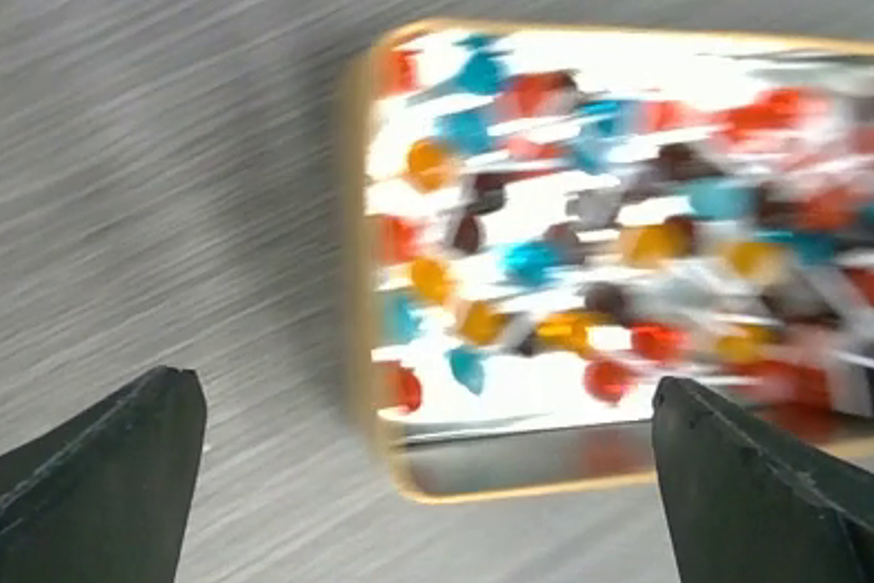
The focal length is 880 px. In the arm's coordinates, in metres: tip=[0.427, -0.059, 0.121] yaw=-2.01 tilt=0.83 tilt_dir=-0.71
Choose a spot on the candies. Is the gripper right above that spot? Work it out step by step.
Candies: at (666, 243)
Going straight down, the gripper lands at: (325, 317)
Offset right in the image ~ 0.103 m
Offset up in the image ~ 0.020 m
Image right, in the arm's axes = (cos(yaw), sin(yaw)) = (cos(-2.01), sin(-2.01)) = (-0.425, -0.905)
Image up, in the arm's axes = (-sin(yaw), cos(yaw)) = (0.905, -0.425)
Move = offset right * image right + offset up * image up = 0.103 * (-0.425, -0.905) + 0.020 * (0.905, -0.425) = (-0.026, -0.102) m
New position = tip + move = (0.427, -0.059) + (-0.026, -0.102) = (0.401, -0.161) m
Distance to move = sqrt((-0.026)**2 + (-0.102)**2) = 0.105 m
Lined up (within 0.02 m)? 0.105 >= 0.02, so no
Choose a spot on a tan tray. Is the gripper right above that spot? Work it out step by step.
Tan tray: at (363, 301)
Going straight down, the gripper lands at: (325, 317)
Offset right in the image ~ 0.010 m
Offset up in the image ~ 0.005 m
Image right, in the arm's axes = (cos(yaw), sin(yaw)) = (cos(-2.01), sin(-2.01)) = (-0.425, -0.905)
Image up, in the arm's axes = (-sin(yaw), cos(yaw)) = (0.905, -0.425)
Move = offset right * image right + offset up * image up = 0.010 * (-0.425, -0.905) + 0.005 * (0.905, -0.425) = (0.000, -0.011) m
New position = tip + move = (0.427, -0.059) + (0.000, -0.011) = (0.427, -0.070) m
Distance to move = sqrt(0.000**2 + (-0.011)**2) = 0.011 m
Lined up (within 0.02 m)? 0.011 < 0.02, so yes
